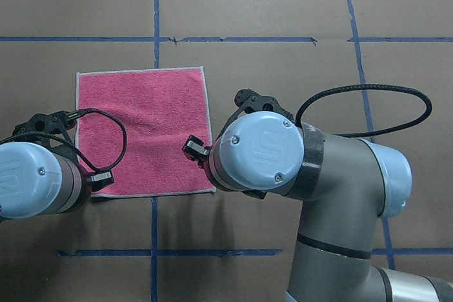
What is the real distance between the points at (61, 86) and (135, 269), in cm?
35.7
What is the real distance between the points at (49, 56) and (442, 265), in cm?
79.3
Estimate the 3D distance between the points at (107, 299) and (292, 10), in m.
0.65
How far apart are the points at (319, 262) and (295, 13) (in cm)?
59.2
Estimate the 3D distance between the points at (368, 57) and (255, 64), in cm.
22.2
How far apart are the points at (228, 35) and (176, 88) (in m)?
0.15
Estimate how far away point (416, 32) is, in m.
0.90
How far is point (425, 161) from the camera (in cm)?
81.7
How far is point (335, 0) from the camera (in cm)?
93.3
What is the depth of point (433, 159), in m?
0.82
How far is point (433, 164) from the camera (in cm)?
81.6
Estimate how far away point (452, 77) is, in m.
0.87
